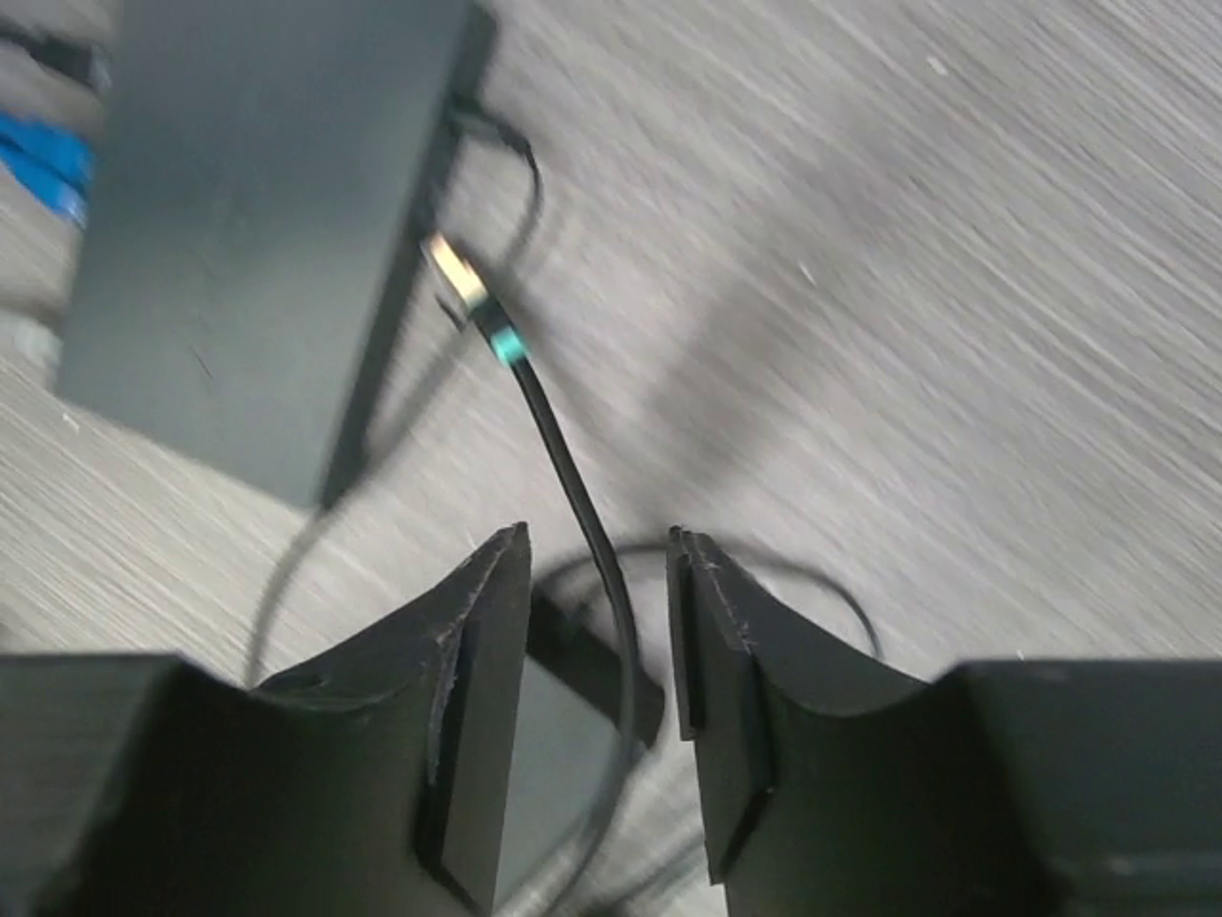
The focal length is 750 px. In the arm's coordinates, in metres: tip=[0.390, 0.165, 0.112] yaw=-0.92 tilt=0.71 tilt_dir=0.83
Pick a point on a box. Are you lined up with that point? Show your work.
Box: pixel (249, 209)
Spot straight below the gripper: (647, 462)
Error right in the picture ≈ -0.116 m
Error up in the picture ≈ 0.076 m
Picture right, in the arm's axes = (cos(yaw), sin(yaw)) = (cos(-0.92), sin(-0.92)) = (0.606, -0.796)
Picture up, in the arm's axes = (-sin(yaw), cos(yaw)) = (0.796, 0.606)
Move = error right × picture right + error up × picture up = -0.116 × (0.606, -0.796) + 0.076 × (0.796, 0.606) = (-0.010, 0.138) m
Target = tip + move = (0.390, 0.165) + (-0.010, 0.138) = (0.380, 0.303) m
Distance to move = √((-0.010)² + 0.138²) = 0.138 m
Lined up (within 0.02 m)? 0.138 ≥ 0.02, so no
